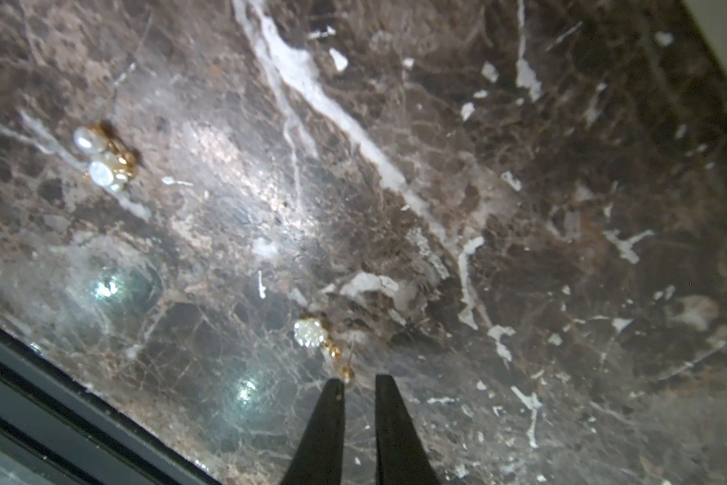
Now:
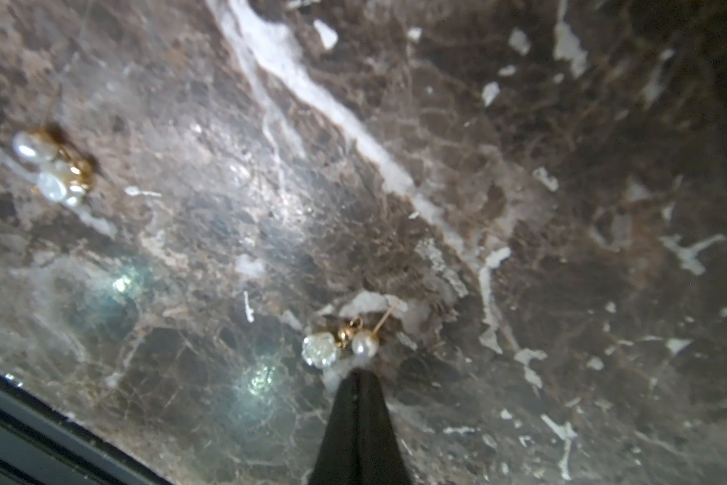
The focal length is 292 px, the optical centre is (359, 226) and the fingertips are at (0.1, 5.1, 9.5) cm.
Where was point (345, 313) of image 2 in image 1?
[345, 292]
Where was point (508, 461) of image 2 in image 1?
[483, 430]
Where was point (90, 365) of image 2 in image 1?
[113, 337]
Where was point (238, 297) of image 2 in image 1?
[253, 276]
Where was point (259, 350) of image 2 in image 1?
[268, 325]
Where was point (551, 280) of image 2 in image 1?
[517, 265]
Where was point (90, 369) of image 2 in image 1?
[112, 341]
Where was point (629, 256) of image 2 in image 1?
[579, 246]
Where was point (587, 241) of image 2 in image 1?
[546, 233]
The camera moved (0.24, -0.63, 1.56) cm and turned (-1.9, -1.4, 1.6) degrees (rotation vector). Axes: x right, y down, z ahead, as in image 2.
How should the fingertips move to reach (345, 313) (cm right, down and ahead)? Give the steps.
In image 1: (345, 292)
Lens distortion: small
Corrected for the turn = (345, 292) rotated by (1.9, 1.4, -1.6) degrees = (354, 282)
Disparity in y = 282 - 313 = -31 px
Pixels from centre = 282 - 226 = 56 px
Depth = (focal length · move down - pixels from centre · move ahead) / disparity = (292 · (-0.63) - 56 · 1.56) / (-31) = (-183.96 - 87.36) / (-31) = -271.32 / (-31) = 8.8 cm
Right of the camera ≈ -0.4 cm
Down from the camera ≈ 2.4 cm
Offset = (right, down, depth) - fingertips = (-0.4, 2.4, 8.8) - (0.1, 5.1, 9.5) = (-0.5, -2.7, -0.7) cm
Between the fingers? no
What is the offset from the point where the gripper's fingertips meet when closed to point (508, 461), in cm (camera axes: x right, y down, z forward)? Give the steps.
In image 1: (483, 430)
Lens distortion: small
Corrected for the turn = (483, 430) rotated by (1.9, 1.4, -1.6) degrees = (494, 414)
Disparity in y = 414 - 461 = -47 px
Pixels from centre = 414 - 226 = 188 px
Depth = (focal length · move down - pixels from centre · move ahead) / disparity = (292 · (-0.63) - 188 · 1.56) / (-47) = (-183.96 - 293.28) / (-47) = -477.24 / (-47) = 10.2 cm
Right of the camera ≈ 5.3 cm
Down from the camera ≈ 7.7 cm
Offset = (right, down, depth) - fingertips = (5.3, 7.7, 10.2) - (0.1, 5.1, 9.5) = (5.2, 2.6, 0.7) cm
Between the fingers? no
